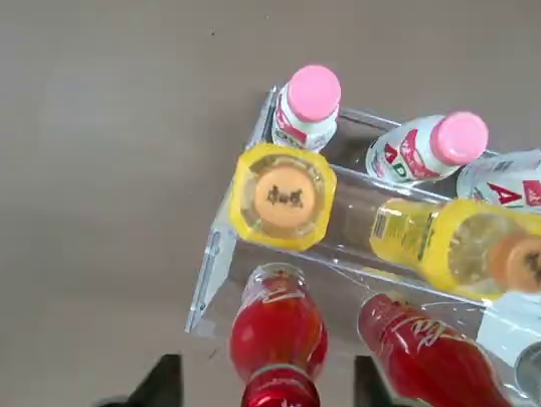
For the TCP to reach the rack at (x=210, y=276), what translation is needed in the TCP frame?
Left by 5 centimetres, up by 1 centimetre, forward by 13 centimetres.

